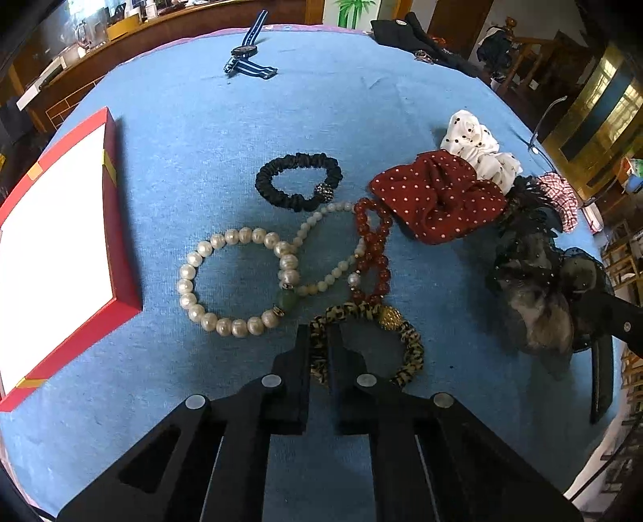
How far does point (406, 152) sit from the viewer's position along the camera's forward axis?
0.626ft

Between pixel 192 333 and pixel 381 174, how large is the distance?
0.501 feet

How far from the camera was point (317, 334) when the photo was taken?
121 millimetres

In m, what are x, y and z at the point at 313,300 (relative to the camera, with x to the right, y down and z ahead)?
(-0.003, 0.017, 0.135)

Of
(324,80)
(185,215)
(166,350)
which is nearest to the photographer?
(166,350)

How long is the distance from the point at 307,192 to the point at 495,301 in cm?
15.6

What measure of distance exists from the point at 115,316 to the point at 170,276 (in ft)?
0.15

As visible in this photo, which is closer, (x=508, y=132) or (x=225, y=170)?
(x=225, y=170)

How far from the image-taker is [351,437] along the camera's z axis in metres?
0.11

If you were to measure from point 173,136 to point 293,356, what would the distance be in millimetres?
221

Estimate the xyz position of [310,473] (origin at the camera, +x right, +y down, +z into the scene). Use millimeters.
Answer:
(-5, 109, 98)

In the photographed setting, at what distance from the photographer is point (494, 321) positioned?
13.9 cm

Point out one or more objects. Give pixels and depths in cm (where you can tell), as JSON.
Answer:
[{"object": "red box", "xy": [60, 249]}, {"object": "blue cloth", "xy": [201, 133], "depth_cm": 18.1}, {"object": "white dotted scrunchie", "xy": [480, 147], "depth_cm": 17.7}, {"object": "leopard-print hair tie", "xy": [409, 344]}, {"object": "small pearl strand", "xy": [322, 249]}, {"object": "striped-strap watch", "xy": [245, 50]}]

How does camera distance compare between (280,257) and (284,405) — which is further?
(280,257)

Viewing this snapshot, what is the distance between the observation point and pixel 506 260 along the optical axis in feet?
0.36

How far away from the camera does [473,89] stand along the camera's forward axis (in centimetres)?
30.0

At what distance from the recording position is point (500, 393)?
0.12 metres

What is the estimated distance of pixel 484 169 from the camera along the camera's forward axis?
0.16 m
